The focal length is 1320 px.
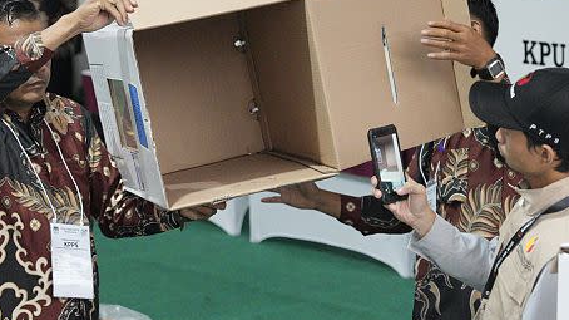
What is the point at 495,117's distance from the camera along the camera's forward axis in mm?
2077

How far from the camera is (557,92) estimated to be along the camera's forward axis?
2.02 m

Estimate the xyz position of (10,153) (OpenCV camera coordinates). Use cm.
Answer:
(-50, -1, 243)

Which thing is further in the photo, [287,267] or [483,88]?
[287,267]

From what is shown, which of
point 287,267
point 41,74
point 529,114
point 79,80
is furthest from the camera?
point 79,80

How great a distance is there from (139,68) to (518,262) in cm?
82

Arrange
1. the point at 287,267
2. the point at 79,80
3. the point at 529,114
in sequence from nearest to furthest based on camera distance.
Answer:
the point at 529,114
the point at 287,267
the point at 79,80

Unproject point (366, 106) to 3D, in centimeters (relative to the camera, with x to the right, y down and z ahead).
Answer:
(15, -10, 237)

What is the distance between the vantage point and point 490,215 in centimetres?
267

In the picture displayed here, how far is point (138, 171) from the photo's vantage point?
7.72 ft

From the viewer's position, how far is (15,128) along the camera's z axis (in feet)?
8.02

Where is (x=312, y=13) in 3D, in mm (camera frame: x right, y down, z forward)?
(49, -252, 2266)

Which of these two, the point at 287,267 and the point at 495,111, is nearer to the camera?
the point at 495,111

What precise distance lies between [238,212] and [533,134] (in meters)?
4.35

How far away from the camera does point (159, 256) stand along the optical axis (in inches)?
239

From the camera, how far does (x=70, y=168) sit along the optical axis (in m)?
2.51

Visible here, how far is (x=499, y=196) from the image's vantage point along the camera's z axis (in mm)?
2670

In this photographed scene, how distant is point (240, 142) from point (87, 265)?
1.30 ft

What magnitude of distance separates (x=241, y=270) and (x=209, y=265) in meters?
0.17

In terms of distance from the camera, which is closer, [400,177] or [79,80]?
[400,177]

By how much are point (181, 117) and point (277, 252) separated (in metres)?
3.59

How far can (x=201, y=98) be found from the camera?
2529 mm

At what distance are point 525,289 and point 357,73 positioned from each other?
552 mm
